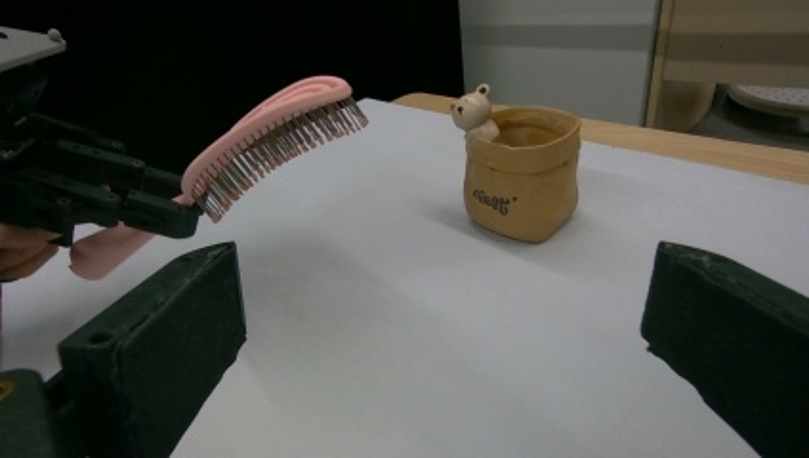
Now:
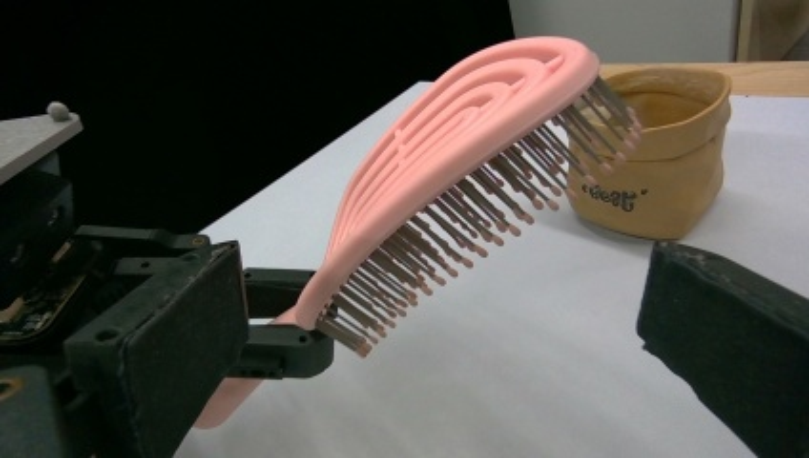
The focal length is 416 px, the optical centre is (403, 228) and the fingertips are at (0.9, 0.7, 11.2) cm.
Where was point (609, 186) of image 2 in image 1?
[491, 192]
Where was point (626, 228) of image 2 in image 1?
[503, 229]
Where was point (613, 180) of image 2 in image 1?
[493, 187]
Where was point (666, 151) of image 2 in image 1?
[529, 167]
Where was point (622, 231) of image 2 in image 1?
[501, 233]
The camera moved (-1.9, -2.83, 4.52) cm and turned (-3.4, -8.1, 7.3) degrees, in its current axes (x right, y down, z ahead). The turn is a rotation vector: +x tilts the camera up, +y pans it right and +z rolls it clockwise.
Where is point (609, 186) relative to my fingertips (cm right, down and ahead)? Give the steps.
Match in image 1: (491, 192)
Lens distortion: small
Corrected for the turn = (491, 192) rotated by (3.4, 8.1, -7.3) degrees = (548, 150)
Shift in x = 548 - 609 = -61 px
Pixels from centre = 548 - 403 = 145 px
Depth = (focal length · move right - pixels from centre · move ahead) / shift = (416 · (-1.9) - 145 · 4.52) / (-61) = (-790.4 - 655.4) / (-61) = -1445.8 / (-61) = 23.7 cm
Right of the camera = (x - centre x) · depth / focal length = (609 - 403) · 23.7 / 416 = 11.7 cm
Down from the camera = (y - centre y) · depth / focal length = (186 - 228) · 23.7 / 416 = -2.4 cm
Offset = (right, down, depth) - fingertips = (11.7, -2.4, 23.7) - (0.9, 0.7, 11.2) = (10.8, -3.1, 12.5) cm
Between the fingers? no
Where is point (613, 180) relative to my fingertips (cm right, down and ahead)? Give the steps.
Match in image 1: (493, 187)
Lens distortion: small
Corrected for the turn = (493, 187) rotated by (3.4, 8.1, -7.3) degrees = (550, 144)
Shift in x = 550 - 613 = -63 px
Pixels from centre = 550 - 403 = 147 px
Depth = (focal length · move right - pixels from centre · move ahead) / shift = (416 · (-1.9) - 147 · 4.52) / (-63) = (-790.4 - 664.44) / (-63) = -1454.84 / (-63) = 23.1 cm
Right of the camera = (x - centre x) · depth / focal length = (613 - 403) · 23.1 / 416 = 11.7 cm
Down from the camera = (y - centre y) · depth / focal length = (180 - 228) · 23.1 / 416 = -2.7 cm
Offset = (right, down, depth) - fingertips = (11.7, -2.7, 23.1) - (0.9, 0.7, 11.2) = (10.8, -3.4, 11.9) cm
Between the fingers? no
